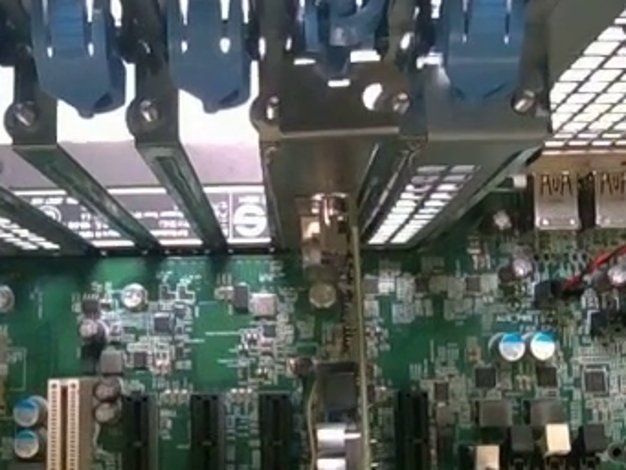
I need to know which is nearer the camera, the spot at pixel [386, 191] or the spot at pixel [313, 81].
=> spot at pixel [313, 81]
Estimate the real-world distance between the spot at pixel [320, 290] and the spot at pixel [223, 257]. (in metres) Digits only.
=> 0.032
Which object lies further away from the lens, the spot at pixel [573, 0] or the spot at pixel [223, 257]?
=> spot at pixel [223, 257]
distance the spot at pixel [573, 0] and the spot at pixel [386, 191]
(in metres) Digits only.
=> 0.052
Tell me how far into the scene the spot at pixel [320, 290] sits, measured from the camera. (in metres) Digits only.
=> 0.224
Tell me the distance between the camera and the spot at pixel [483, 241]. (in metres) Digits only.
=> 0.229
